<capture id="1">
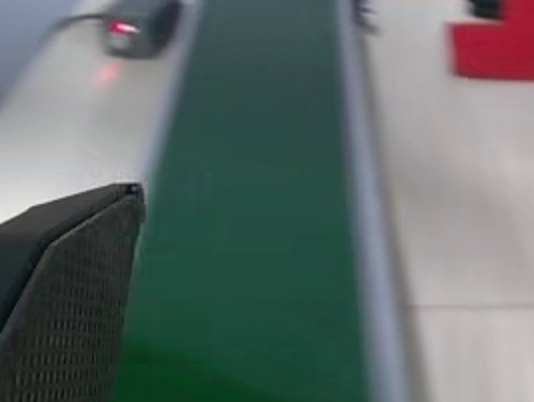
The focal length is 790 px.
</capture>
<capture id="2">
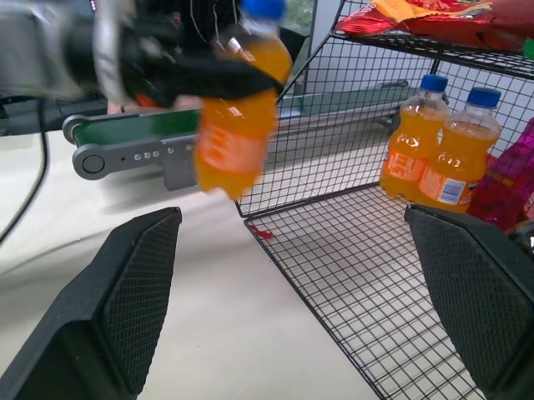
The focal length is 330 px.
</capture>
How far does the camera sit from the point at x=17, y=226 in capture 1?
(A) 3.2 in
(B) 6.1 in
A
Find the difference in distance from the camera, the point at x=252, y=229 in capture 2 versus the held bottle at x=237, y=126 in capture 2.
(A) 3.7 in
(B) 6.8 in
B
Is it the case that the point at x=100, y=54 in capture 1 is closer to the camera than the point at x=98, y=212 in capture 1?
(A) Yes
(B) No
B
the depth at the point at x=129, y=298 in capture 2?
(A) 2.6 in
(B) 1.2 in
A
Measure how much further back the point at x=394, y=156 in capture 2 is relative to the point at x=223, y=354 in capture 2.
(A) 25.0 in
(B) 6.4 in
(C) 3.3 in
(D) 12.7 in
B
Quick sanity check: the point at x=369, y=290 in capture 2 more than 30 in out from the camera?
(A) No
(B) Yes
A
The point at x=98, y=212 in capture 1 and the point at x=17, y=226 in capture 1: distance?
0.4 in
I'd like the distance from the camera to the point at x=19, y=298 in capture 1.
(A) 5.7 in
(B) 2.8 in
B
